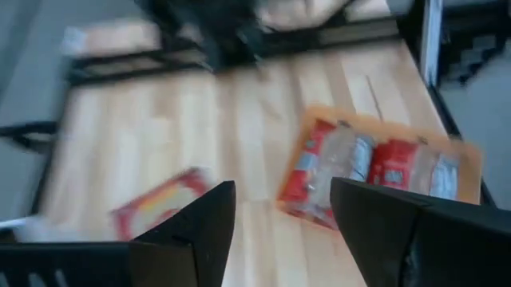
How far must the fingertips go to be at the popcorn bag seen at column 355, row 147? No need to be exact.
33 cm in a straight line.

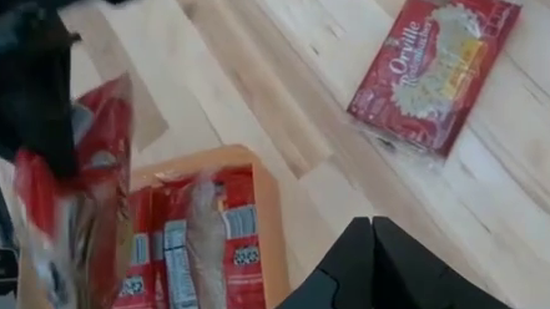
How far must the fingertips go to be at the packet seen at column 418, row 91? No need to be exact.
29 cm in a straight line.

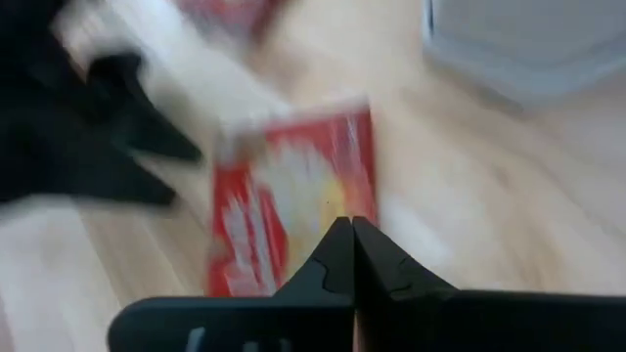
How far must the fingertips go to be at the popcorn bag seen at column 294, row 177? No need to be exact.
8 cm in a straight line.

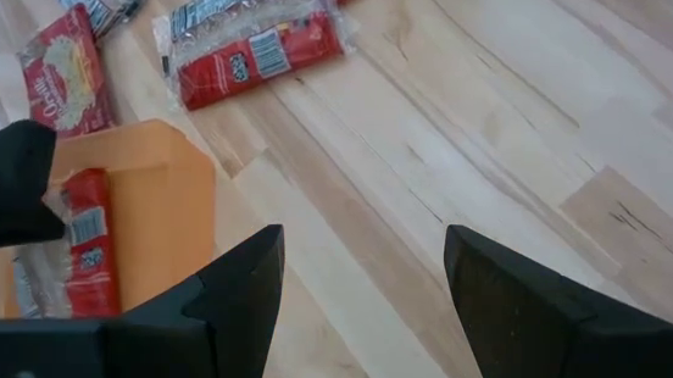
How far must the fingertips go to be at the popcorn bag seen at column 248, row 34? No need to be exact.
28 cm in a straight line.

